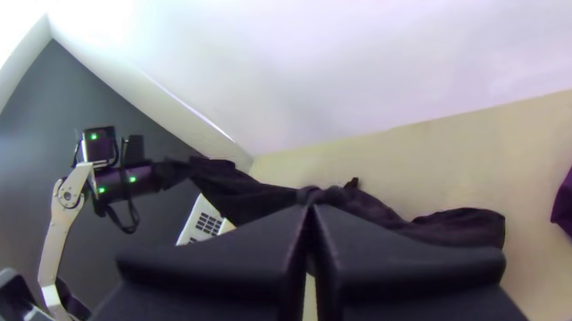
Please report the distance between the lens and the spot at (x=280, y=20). 547 mm
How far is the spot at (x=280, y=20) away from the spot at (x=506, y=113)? 485 mm
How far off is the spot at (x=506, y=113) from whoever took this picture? 329 mm
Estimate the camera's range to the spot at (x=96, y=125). 1352 mm
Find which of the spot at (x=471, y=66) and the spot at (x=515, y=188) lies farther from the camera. the spot at (x=471, y=66)
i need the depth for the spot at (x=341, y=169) 583 mm
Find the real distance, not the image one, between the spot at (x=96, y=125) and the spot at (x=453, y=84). 1723 mm
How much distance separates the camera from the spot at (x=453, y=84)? 485 mm
